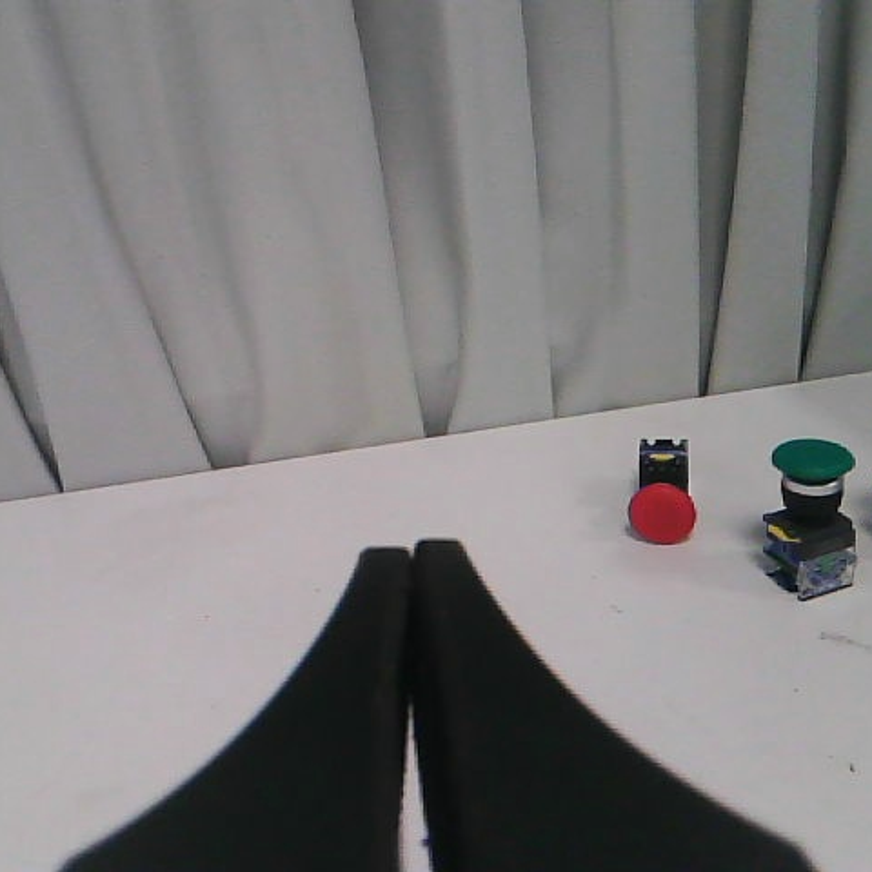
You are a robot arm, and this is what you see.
To pick up the red button, how wide is it across? Use a full sentence.
The estimated width of the red button is 1.4 inches.
Give me the range from the camera to the red button. Use a full sentence.
The red button has a depth from the camera of 20.3 inches.
